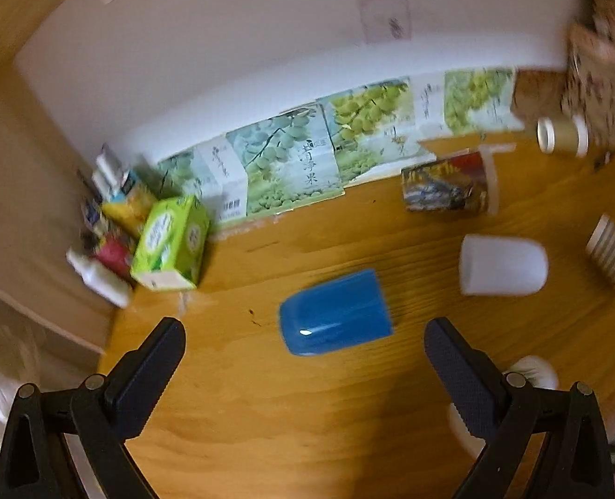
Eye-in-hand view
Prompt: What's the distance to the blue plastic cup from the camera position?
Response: 0.248 m or so.

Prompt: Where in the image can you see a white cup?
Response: (504, 265)

